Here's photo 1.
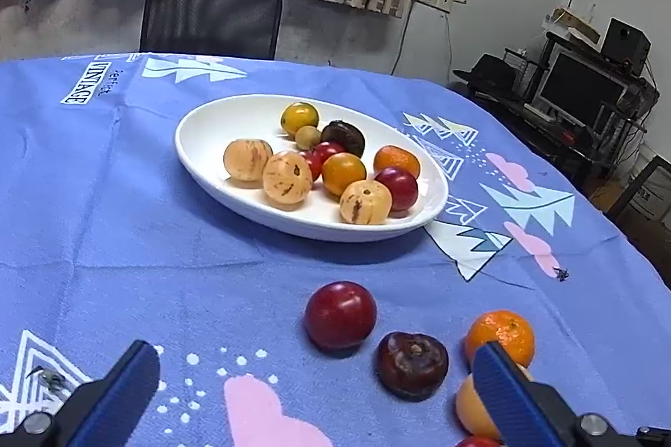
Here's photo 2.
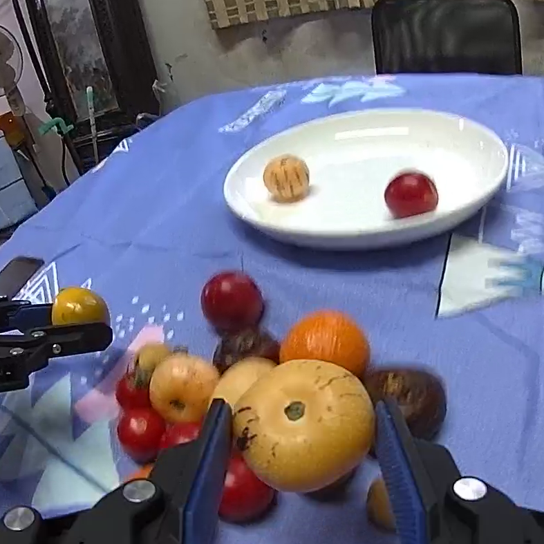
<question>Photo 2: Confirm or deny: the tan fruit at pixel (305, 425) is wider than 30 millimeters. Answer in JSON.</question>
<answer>{"result": true}</answer>
